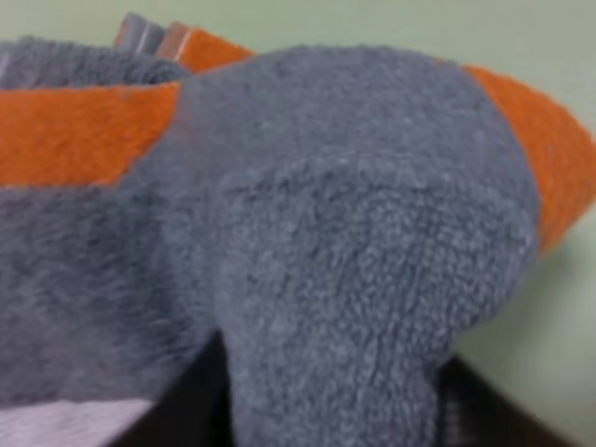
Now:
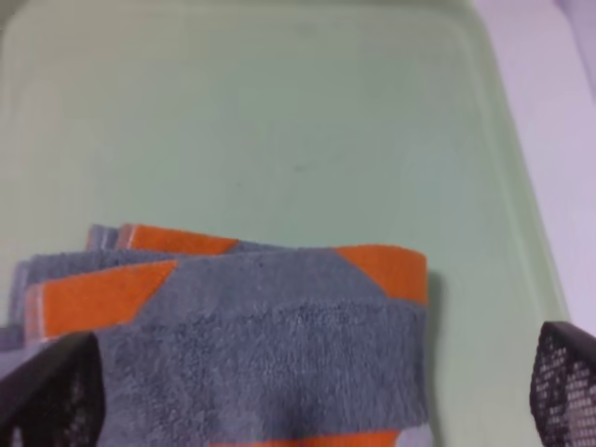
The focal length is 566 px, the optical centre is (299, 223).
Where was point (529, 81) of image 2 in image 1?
out of view
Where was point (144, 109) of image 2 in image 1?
out of view
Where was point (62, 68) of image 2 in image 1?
out of view
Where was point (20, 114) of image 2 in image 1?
out of view
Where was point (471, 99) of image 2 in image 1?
out of view
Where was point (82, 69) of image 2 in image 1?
out of view
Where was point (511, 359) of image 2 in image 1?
out of view
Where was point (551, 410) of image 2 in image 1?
on the gripper
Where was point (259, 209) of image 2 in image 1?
[333, 21]
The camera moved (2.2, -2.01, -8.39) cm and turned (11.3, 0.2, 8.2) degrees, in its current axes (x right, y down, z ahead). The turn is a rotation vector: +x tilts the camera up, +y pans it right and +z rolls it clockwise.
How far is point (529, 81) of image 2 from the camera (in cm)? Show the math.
In image 1: out of view, so can't triangulate
Depth by eye ≈ 32.4 cm
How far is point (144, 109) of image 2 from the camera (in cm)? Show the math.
In image 1: out of view, so can't triangulate
Depth by eye ≈ 27.4 cm
